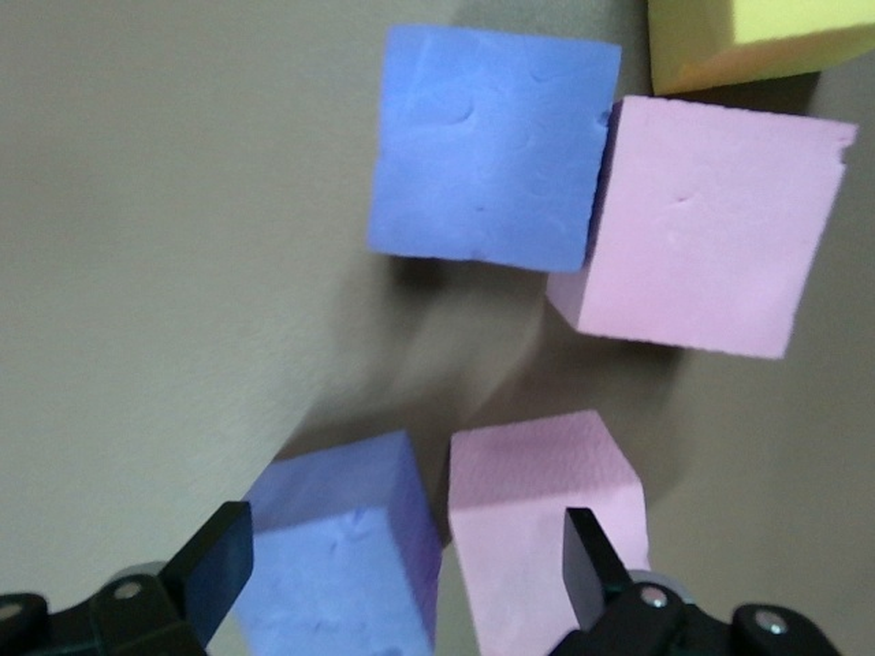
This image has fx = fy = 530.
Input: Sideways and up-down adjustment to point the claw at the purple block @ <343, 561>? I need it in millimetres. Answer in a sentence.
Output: I'd say 20 mm left and 9 mm down.
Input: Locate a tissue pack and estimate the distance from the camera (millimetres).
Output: I don't see the tissue pack anywhere in the frame.
